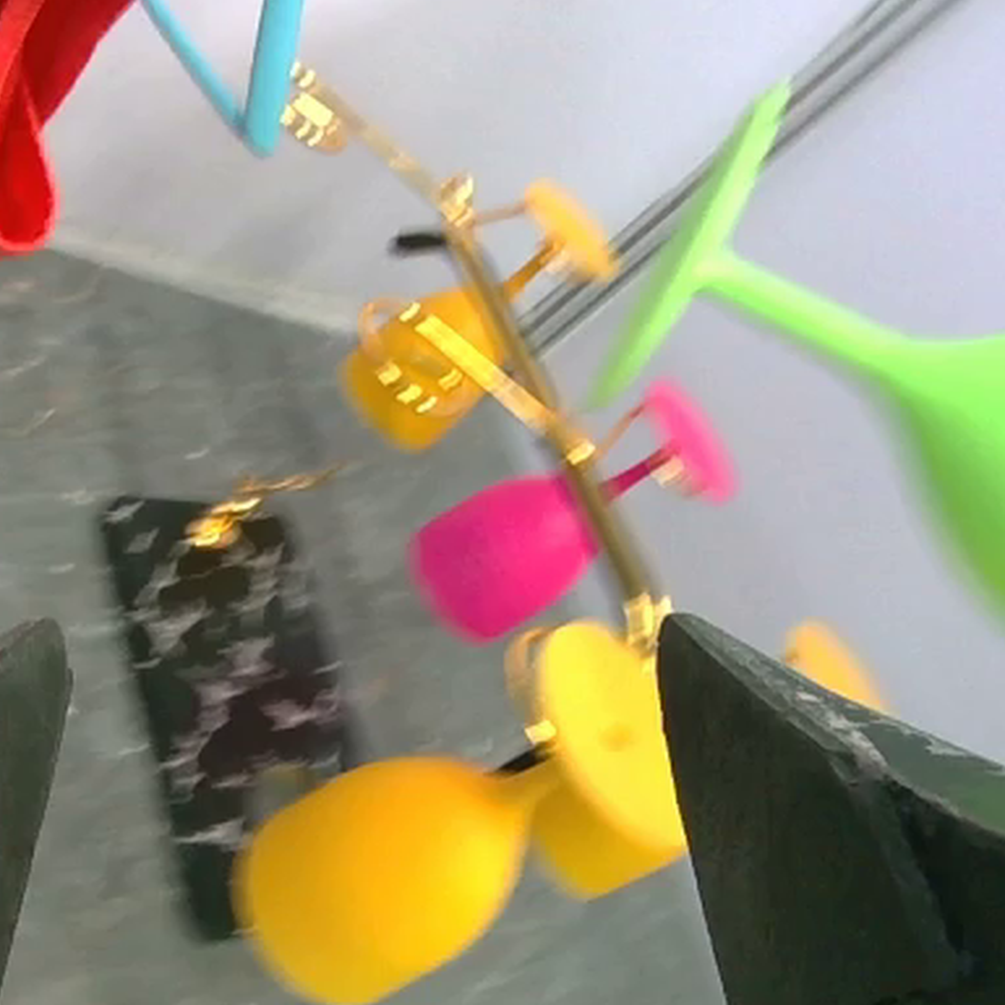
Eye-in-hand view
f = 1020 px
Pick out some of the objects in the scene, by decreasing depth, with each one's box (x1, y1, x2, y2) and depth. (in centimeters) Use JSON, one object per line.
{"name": "black smartphone", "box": [99, 496, 355, 940], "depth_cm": 60.0}
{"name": "pink plastic goblet", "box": [410, 381, 736, 642], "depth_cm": 55.9}
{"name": "gold metal rack", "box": [282, 65, 668, 655], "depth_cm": 45.1}
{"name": "yellow plastic goblet", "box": [530, 621, 687, 898], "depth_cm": 29.4}

